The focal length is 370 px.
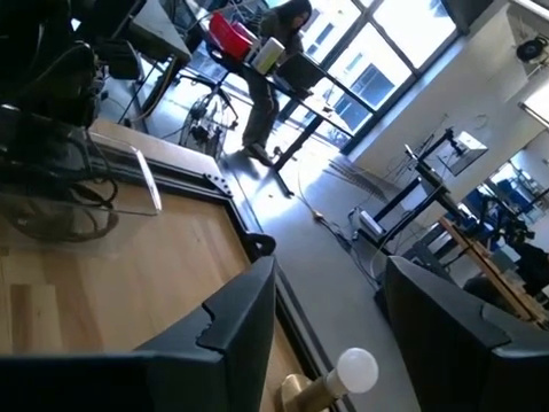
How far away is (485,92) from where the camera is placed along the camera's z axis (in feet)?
16.465

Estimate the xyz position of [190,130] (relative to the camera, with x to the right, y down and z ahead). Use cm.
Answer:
(-66.4, -60.8, 303.5)

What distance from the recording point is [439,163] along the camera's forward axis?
11.467ft

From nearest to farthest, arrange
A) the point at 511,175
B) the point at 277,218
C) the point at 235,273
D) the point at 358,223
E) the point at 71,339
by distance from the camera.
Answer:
the point at 71,339, the point at 235,273, the point at 277,218, the point at 358,223, the point at 511,175

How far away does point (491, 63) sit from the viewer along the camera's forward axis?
484.8 centimetres

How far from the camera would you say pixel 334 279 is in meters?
2.866

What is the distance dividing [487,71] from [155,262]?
568.6 centimetres

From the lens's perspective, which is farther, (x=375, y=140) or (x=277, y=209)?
(x=375, y=140)

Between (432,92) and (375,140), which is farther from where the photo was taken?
(375,140)

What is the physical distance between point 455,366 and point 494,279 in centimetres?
303.6

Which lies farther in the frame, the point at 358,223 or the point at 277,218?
the point at 358,223

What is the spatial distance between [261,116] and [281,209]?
2.948ft

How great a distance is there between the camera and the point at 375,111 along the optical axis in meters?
5.448

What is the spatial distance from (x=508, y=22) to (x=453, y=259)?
346.7 cm

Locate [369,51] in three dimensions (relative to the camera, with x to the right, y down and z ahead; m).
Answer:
(1.218, -1.974, 4.641)

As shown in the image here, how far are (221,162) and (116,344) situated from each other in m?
2.658

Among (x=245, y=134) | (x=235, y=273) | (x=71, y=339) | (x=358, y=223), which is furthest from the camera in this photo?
(x=358, y=223)

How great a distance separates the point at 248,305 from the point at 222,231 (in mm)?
710

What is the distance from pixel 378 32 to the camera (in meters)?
4.452

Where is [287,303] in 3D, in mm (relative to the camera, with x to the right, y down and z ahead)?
(26, 187, 715)

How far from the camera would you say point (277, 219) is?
2969 millimetres

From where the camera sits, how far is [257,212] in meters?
2.831

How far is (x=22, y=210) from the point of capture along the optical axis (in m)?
0.437
